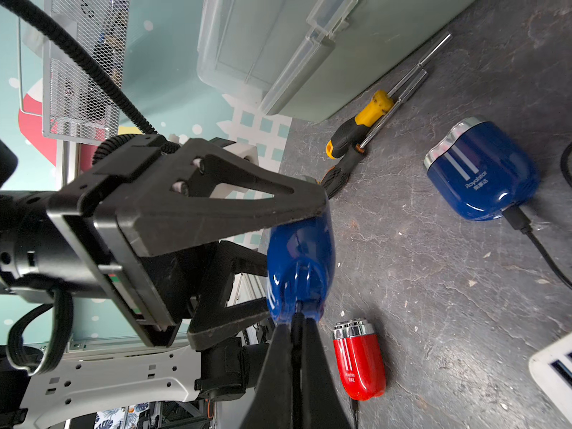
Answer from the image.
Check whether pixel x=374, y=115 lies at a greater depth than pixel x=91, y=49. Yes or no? No.
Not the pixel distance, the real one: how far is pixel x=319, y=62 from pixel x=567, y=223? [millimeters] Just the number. 249
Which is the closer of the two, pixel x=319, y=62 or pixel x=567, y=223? pixel x=567, y=223
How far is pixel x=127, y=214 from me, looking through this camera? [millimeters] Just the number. 89
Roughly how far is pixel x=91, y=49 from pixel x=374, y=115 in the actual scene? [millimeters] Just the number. 399
